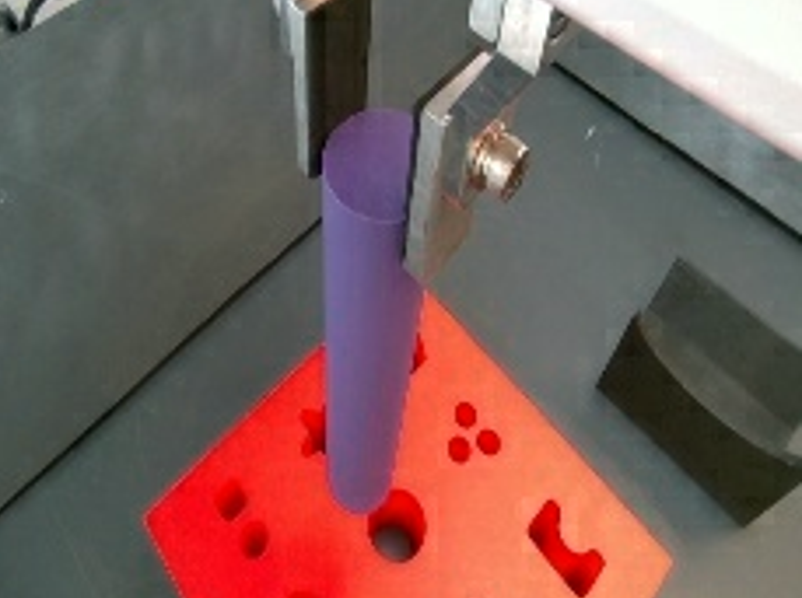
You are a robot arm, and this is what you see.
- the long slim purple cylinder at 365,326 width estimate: 3 cm.
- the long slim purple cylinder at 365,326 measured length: 15 cm.
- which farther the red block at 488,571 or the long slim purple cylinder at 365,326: The red block.
